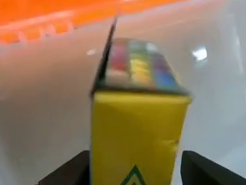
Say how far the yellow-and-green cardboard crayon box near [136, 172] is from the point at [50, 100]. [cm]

About 10.4 centimeters apart.

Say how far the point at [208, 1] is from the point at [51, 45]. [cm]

About 14.2 centimeters apart.

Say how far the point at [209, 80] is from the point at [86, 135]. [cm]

About 12.0 centimeters apart.

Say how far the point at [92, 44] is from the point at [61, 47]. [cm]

About 2.1 centimeters apart.

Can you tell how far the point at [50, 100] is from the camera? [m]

I'd say 0.166 meters.

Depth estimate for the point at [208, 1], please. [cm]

Approximately 23.6 centimeters.

